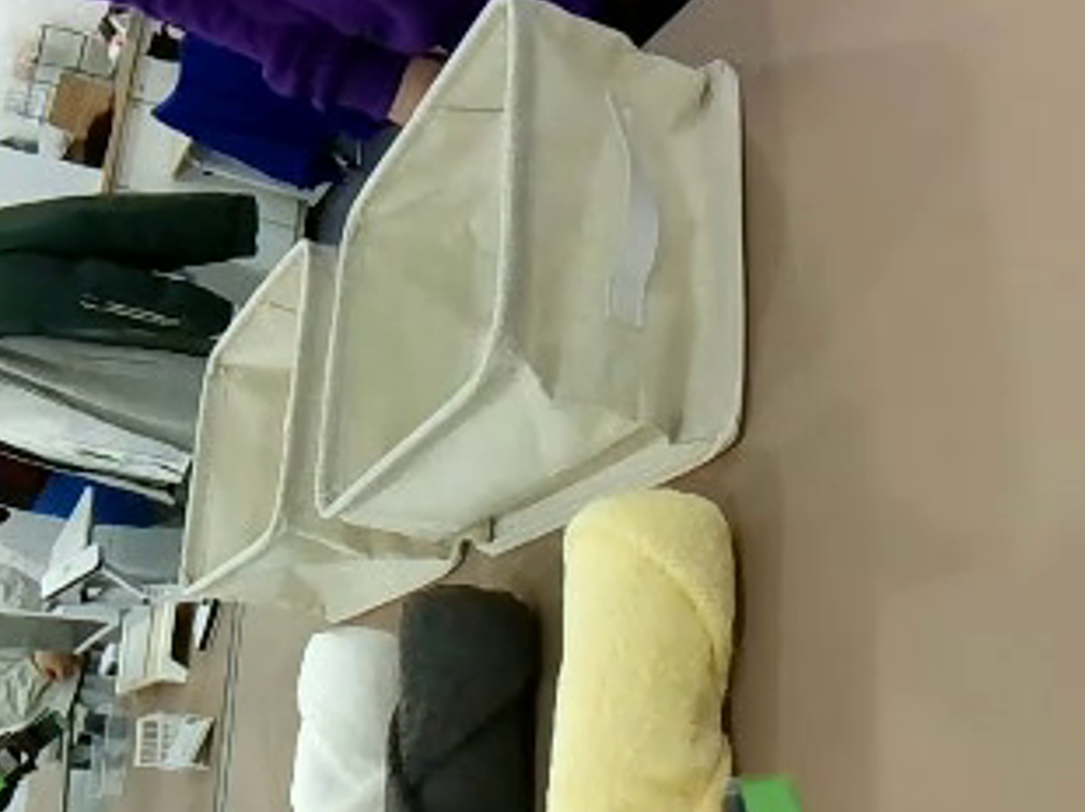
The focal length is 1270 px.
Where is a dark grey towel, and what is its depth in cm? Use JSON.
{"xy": [463, 736], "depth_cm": 67.7}
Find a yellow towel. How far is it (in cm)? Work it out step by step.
Position in the image: (649, 603)
Edges: (555, 751), (730, 755)
Size in the image = √((730 - 555)² + (755 - 751)²) = 175 px
True size ≈ 7.6 cm
Distance = focal length × true size / size in the image = 1270 × 7.6 / 175 = 55.2 cm
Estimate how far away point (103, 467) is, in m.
2.447
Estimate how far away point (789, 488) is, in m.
0.540
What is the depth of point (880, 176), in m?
0.507
